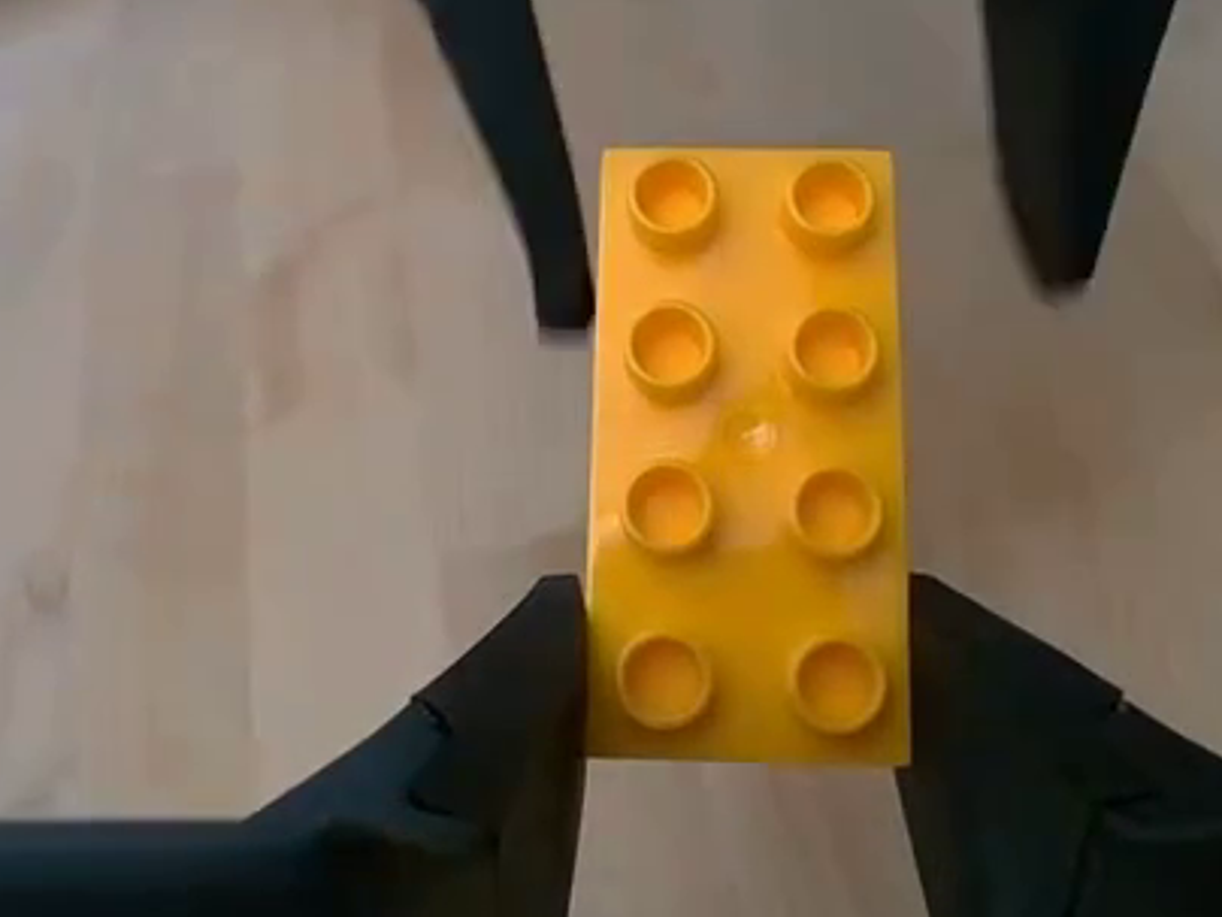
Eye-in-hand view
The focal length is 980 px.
The width of the yellow two-by-four studded block seen at <745, 461> is 3.1 cm.
Measured along its longest side, the yellow two-by-four studded block seen at <745, 461> is about 6.3 cm.
